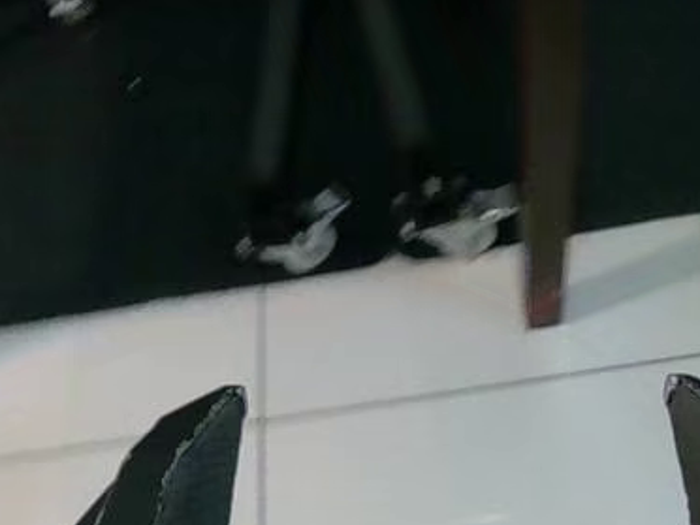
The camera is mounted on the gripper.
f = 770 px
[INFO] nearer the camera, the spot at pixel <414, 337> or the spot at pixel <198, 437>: the spot at pixel <198, 437>
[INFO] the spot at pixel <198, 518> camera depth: 91mm
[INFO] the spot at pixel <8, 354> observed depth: 946mm
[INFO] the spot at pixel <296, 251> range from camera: 927mm
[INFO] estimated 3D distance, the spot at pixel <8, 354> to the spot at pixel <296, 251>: 374mm
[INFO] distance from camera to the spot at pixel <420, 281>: 894mm
